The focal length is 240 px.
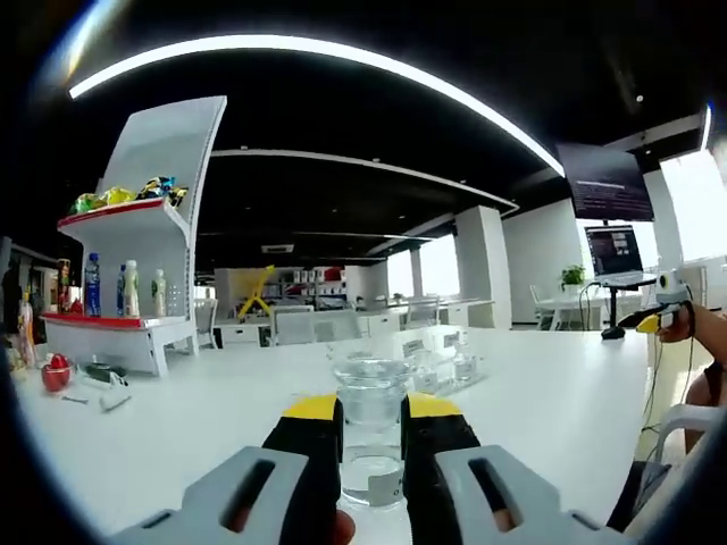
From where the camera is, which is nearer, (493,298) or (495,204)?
(493,298)

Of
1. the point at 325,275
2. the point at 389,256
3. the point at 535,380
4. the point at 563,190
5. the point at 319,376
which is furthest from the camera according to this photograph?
the point at 389,256

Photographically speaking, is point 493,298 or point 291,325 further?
point 493,298

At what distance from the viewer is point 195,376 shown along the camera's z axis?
0.517 m

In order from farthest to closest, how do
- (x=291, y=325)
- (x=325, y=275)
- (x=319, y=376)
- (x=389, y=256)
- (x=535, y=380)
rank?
(x=389, y=256) → (x=325, y=275) → (x=291, y=325) → (x=319, y=376) → (x=535, y=380)

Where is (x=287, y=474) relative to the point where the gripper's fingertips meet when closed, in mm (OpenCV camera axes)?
(-19, 1, -81)

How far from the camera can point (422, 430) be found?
0.070 m

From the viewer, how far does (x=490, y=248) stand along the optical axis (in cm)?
420.3

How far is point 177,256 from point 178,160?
0.480 meters

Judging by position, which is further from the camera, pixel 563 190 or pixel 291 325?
pixel 563 190

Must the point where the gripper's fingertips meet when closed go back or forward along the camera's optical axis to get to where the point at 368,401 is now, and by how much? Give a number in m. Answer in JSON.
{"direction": "back", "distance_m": 0.033}

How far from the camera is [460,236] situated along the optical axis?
4754mm

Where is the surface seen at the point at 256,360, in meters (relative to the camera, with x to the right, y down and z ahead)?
(-0.418, 0.307, 0.767)

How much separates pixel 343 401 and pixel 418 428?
3.7 cm

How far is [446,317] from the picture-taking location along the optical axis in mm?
3134

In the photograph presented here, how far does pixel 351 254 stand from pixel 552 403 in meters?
5.673

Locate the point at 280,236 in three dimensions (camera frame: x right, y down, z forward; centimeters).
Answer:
(-210.1, -90.6, 523.3)

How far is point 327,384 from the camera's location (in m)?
0.542

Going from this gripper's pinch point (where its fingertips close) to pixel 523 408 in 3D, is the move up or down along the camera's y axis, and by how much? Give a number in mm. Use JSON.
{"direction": "down", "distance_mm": 169}

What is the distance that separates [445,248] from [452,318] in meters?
2.942

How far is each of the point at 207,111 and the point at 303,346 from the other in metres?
1.337

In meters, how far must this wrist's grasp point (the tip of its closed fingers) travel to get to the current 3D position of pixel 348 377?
0.025

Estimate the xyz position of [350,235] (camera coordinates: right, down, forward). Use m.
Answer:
(-0.478, -0.937, 5.520)

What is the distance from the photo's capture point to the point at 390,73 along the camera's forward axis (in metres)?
1.415

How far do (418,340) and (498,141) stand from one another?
132.88 inches

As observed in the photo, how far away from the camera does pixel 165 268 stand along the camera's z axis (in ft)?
2.329

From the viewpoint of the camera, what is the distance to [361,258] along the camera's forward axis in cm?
595.4
